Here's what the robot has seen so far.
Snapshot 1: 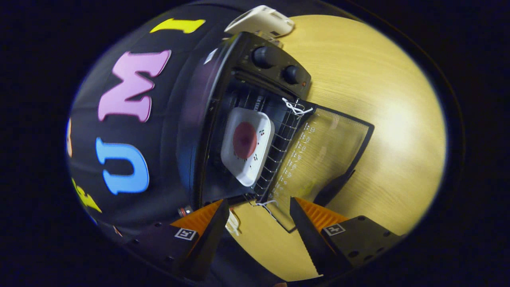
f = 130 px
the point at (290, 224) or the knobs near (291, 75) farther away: point at (290, 224)
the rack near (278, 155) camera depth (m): 0.22
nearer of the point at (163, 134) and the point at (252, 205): point at (252, 205)
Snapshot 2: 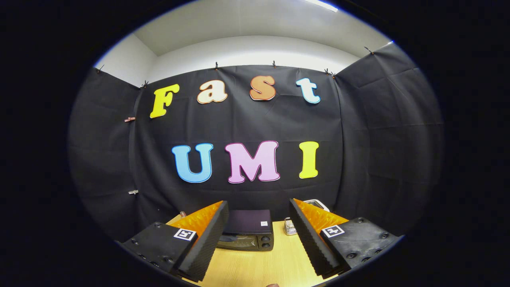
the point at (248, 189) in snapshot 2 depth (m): 0.84
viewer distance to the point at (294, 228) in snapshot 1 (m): 0.20
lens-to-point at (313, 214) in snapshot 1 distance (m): 0.09
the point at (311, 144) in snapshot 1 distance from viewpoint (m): 0.22
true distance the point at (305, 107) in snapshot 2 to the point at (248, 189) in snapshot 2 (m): 0.81
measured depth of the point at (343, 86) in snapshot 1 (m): 0.18
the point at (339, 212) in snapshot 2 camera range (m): 0.84
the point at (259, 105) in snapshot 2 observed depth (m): 0.90
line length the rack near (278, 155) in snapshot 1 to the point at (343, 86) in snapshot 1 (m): 0.21
